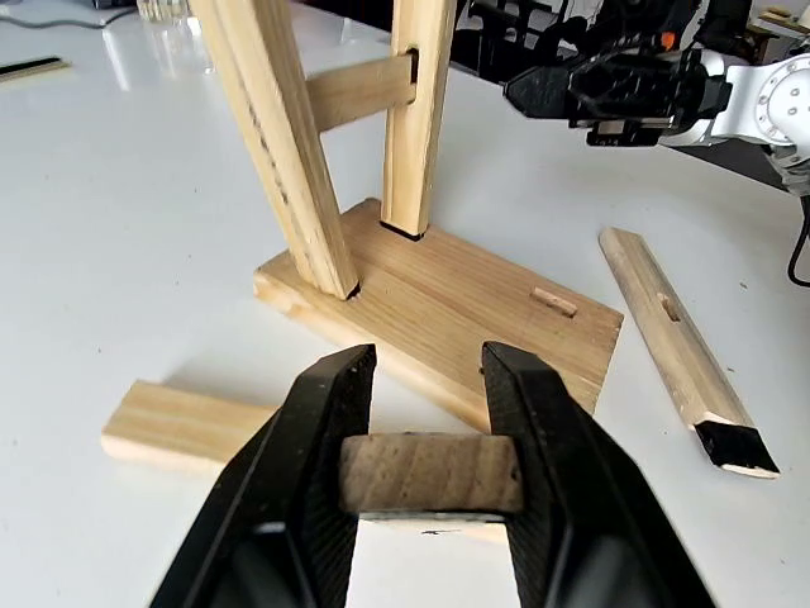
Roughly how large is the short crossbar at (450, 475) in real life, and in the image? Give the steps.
Physical size ≈ 3.1 cm
Edges: (339, 475), (520, 476)
Size in pixels = √((520 − 339)² + (476 − 475)²) = 181 px
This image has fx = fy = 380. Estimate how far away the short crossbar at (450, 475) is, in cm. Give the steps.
Distance = focal length × physical size / size in pixels = 380 × 3.1 / 181 = 6.5 cm
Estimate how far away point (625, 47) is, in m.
0.213
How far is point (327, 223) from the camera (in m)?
0.210
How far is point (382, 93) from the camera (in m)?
0.232
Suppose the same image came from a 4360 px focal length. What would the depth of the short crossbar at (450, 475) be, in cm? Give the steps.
Distance = focal length × physical size / size in pixels = 4360 × 3.1 / 181 = 74.7 cm
